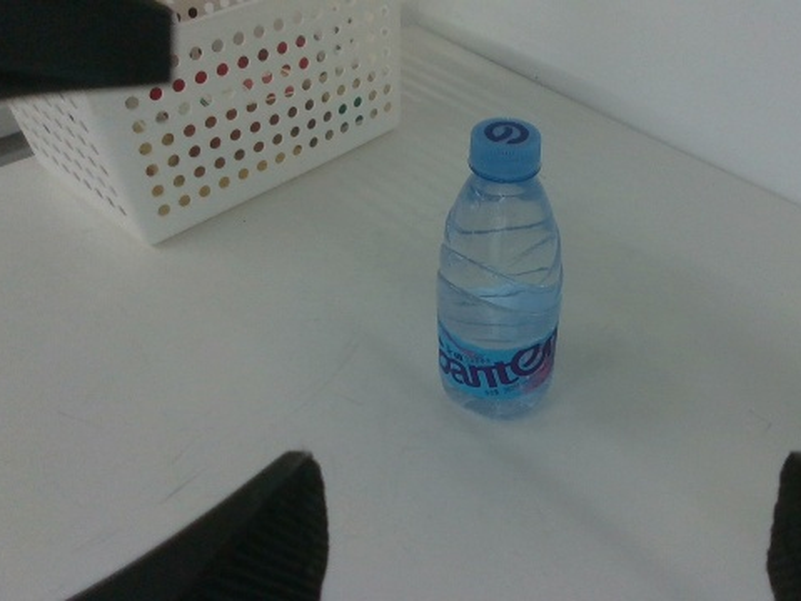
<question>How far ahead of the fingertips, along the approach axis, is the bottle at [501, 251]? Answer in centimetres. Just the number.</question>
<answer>22.5</answer>
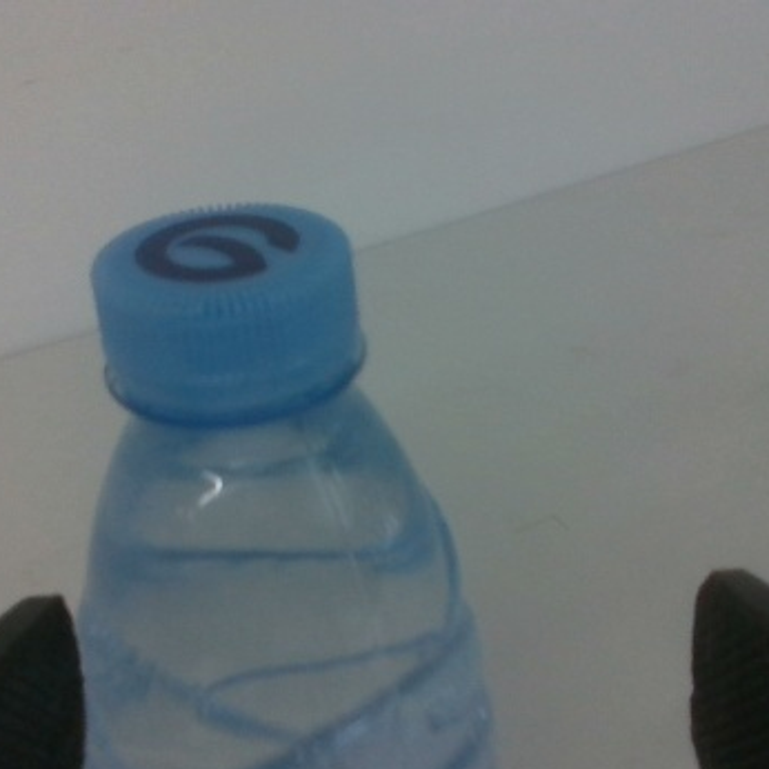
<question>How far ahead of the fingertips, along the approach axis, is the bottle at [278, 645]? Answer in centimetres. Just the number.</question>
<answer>13.9</answer>
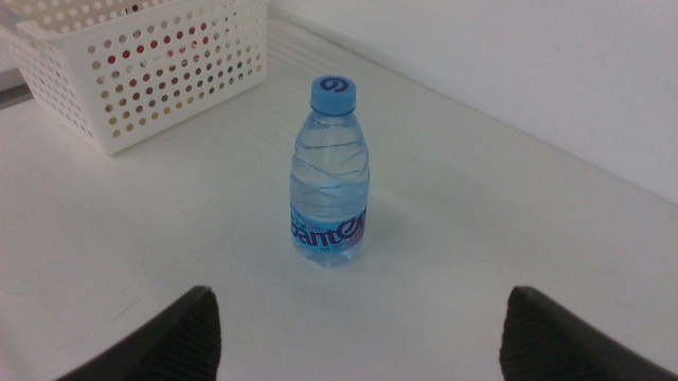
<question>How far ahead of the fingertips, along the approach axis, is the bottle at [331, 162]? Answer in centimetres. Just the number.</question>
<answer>22.5</answer>
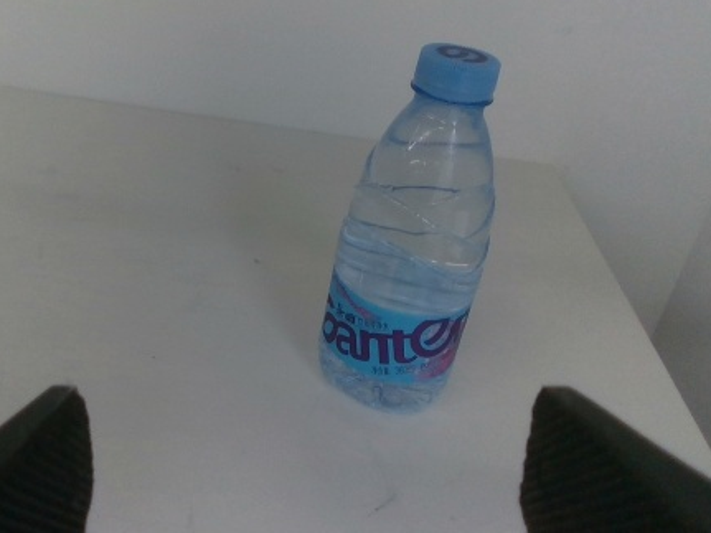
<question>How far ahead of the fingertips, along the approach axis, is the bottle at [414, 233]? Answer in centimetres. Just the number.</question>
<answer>18.3</answer>
